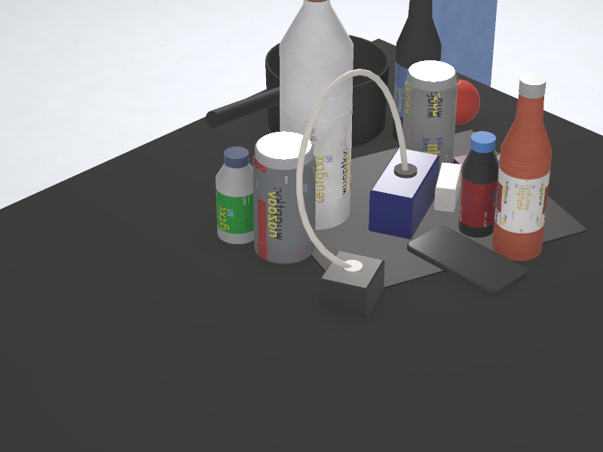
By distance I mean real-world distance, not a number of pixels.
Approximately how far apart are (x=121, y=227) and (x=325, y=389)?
404 millimetres

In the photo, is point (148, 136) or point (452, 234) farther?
point (148, 136)

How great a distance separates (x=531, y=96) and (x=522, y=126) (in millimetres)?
41

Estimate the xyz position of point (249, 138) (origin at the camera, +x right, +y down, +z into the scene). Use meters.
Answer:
(-0.071, -0.121, 2.071)

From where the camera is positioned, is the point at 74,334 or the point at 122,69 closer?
the point at 74,334

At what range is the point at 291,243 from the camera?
178.7 centimetres

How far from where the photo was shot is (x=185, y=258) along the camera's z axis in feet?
5.988

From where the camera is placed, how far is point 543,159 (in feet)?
5.726

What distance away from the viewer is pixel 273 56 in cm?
209.6

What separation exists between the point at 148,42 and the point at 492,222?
2464mm

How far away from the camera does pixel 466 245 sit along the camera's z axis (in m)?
1.829

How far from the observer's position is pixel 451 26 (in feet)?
12.220

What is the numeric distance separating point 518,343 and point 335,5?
2.807m

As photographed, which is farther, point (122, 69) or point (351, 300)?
point (122, 69)

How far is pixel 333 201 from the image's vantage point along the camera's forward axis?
1858 mm

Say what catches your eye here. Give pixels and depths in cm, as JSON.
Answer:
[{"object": "jar", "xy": [280, 198], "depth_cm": 175.2}, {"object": "block", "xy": [448, 187], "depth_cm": 189.3}]

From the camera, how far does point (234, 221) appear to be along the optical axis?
1833 millimetres

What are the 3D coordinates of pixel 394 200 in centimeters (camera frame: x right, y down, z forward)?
(11.3, -3.1, 183.2)
